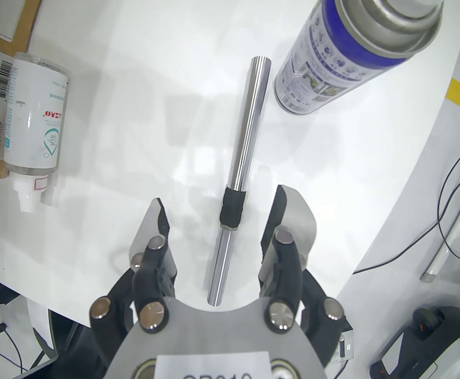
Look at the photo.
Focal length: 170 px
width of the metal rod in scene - 1.6 cm
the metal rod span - 22.9 cm
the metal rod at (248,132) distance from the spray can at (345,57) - 8.2 cm
